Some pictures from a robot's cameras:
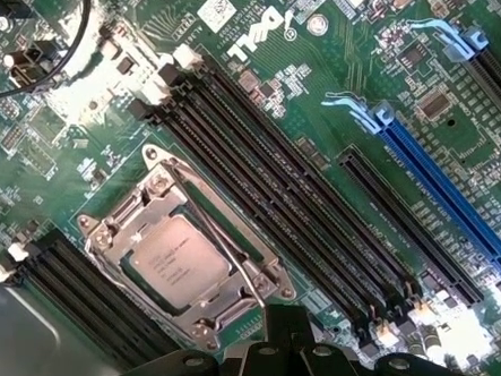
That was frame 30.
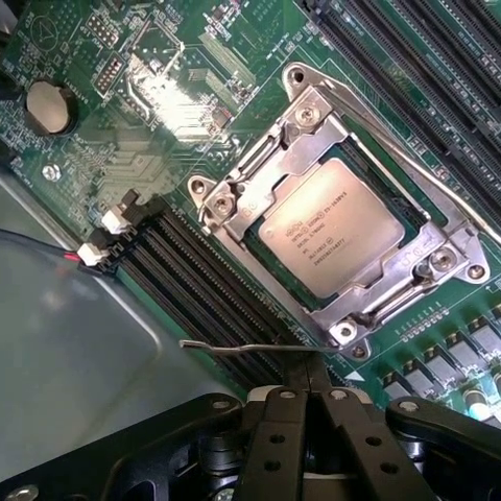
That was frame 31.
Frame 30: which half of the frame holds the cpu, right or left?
left
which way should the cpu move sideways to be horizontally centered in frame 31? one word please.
left
